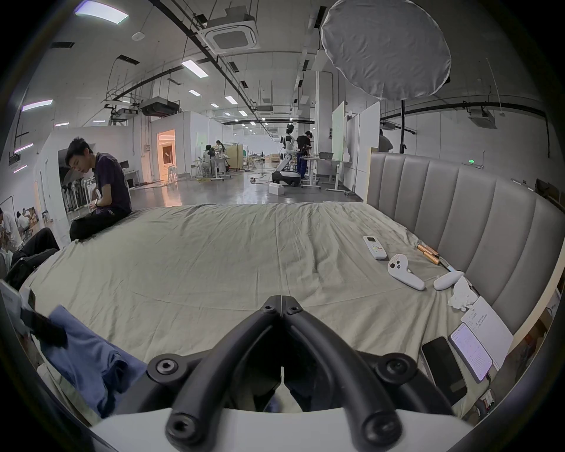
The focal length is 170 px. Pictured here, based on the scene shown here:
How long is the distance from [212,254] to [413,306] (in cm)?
58.6

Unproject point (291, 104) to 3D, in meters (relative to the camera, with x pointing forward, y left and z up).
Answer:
(6.192, -0.402, 5.461)

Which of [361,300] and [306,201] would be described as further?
[306,201]

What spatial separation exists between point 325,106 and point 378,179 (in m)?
5.587

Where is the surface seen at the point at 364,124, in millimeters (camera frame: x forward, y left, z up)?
(2515, -1525, 1919)

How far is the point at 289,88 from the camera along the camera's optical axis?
5.840m

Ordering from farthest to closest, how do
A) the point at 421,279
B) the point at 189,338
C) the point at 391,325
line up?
1. the point at 421,279
2. the point at 391,325
3. the point at 189,338

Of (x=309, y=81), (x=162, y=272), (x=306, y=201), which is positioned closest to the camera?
(x=162, y=272)

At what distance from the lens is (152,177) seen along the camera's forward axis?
5.768 metres

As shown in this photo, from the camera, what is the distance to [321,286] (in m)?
0.382

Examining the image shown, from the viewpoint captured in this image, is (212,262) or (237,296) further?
(212,262)

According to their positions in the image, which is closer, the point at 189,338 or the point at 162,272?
the point at 189,338

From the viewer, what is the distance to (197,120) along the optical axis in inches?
223.70

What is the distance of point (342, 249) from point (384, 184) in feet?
1.811

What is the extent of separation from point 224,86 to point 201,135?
239.3 cm

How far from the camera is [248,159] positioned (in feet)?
21.397

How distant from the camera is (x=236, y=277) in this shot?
408mm

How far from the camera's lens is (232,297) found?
13.61 inches

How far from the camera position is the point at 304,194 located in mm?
3348

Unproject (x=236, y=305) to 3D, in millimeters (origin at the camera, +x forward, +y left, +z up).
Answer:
(326, 100, -169)

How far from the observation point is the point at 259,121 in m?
6.257

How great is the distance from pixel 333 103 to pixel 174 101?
6495mm

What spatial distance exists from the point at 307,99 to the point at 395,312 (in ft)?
25.259
